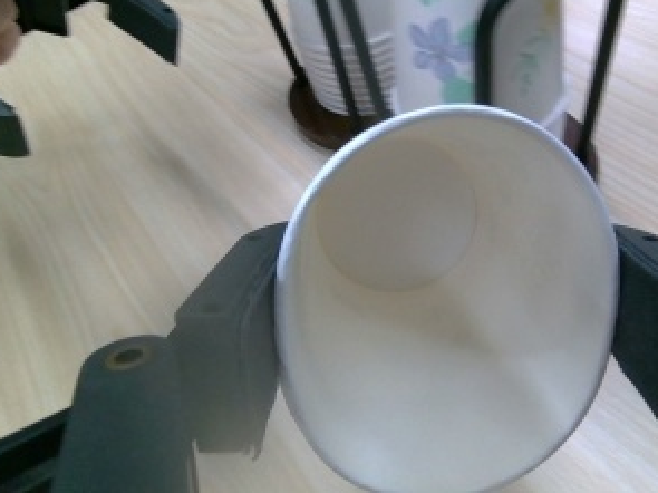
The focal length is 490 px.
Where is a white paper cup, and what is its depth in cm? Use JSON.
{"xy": [447, 268], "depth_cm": 14.7}
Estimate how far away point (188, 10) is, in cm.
41.7
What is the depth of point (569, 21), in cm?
32.0
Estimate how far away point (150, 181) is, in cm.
29.6
